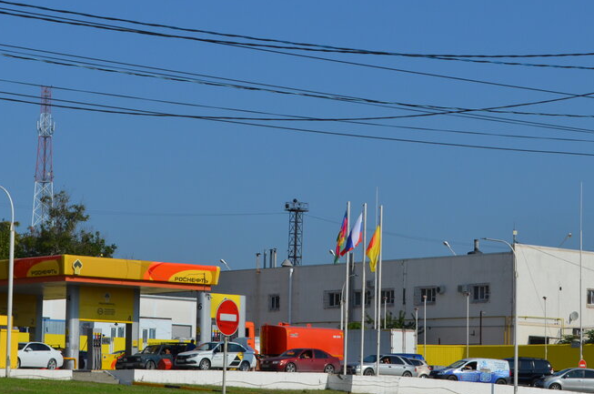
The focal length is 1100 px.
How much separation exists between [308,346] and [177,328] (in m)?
16.0

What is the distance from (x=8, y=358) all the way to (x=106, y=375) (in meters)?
4.04

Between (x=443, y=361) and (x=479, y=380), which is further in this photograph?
(x=443, y=361)

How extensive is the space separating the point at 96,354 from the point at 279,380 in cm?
929

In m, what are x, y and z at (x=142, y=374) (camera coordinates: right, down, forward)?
(-6.08, 6.98, 43.44)

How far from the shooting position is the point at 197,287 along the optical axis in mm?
54059

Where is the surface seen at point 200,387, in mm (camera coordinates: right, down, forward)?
(-3635, 7169, 41563)

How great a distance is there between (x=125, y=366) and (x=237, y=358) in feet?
18.6

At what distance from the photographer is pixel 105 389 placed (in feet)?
115

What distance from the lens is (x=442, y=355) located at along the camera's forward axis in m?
77.1

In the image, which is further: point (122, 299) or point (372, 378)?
point (122, 299)

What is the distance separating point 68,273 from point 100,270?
2160mm

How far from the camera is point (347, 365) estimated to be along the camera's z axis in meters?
59.7

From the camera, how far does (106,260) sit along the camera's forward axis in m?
50.6

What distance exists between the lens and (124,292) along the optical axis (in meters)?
53.3

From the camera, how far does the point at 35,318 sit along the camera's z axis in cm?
5883

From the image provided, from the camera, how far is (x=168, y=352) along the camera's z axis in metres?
53.8

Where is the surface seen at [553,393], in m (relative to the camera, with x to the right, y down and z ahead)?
(11.61, 8.89, 49.51)

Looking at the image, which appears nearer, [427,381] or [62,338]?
[427,381]

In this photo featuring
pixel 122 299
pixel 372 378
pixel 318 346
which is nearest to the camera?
pixel 372 378

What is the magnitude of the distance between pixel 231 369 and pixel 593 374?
1876cm

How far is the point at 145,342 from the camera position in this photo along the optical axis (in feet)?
226

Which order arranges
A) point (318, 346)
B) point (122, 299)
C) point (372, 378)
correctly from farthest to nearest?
point (318, 346) > point (122, 299) > point (372, 378)
